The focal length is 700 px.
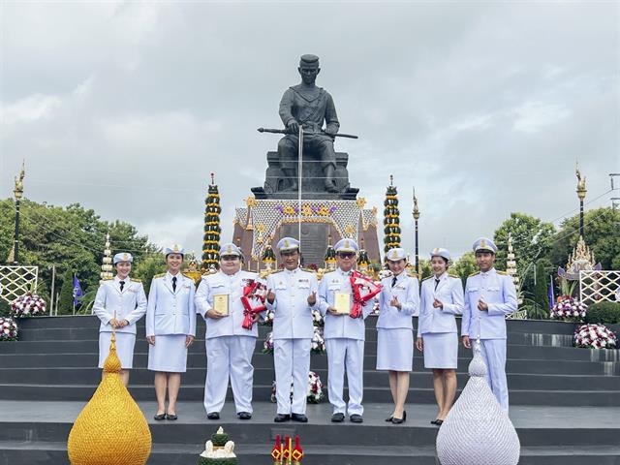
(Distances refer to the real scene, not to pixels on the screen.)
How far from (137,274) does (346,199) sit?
28.5 metres

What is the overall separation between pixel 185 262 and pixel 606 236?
33315mm

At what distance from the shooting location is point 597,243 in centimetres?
4406

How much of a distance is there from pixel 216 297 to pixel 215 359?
716mm

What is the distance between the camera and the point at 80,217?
51.3m

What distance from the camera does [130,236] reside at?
176ft

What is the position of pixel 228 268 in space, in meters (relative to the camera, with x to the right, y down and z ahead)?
(-0.97, 0.43, 8.28)

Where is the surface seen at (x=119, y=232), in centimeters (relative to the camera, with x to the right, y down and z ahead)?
(-1443, -4, 5288)

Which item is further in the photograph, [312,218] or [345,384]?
[312,218]

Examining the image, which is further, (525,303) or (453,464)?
(525,303)

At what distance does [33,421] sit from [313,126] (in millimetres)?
12890

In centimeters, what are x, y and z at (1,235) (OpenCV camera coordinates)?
(-1841, 20, 4162)

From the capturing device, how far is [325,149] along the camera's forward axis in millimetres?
18469

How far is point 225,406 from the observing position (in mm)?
9062

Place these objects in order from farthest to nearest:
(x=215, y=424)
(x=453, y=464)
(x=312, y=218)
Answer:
(x=312, y=218)
(x=215, y=424)
(x=453, y=464)

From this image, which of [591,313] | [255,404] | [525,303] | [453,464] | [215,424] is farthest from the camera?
[525,303]

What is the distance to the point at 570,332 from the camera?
42.1ft

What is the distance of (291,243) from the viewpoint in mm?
8117

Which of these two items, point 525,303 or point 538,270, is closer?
point 538,270

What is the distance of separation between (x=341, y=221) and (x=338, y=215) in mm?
169

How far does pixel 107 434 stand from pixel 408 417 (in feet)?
14.2

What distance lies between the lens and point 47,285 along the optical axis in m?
44.2

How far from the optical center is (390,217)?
19.3 metres
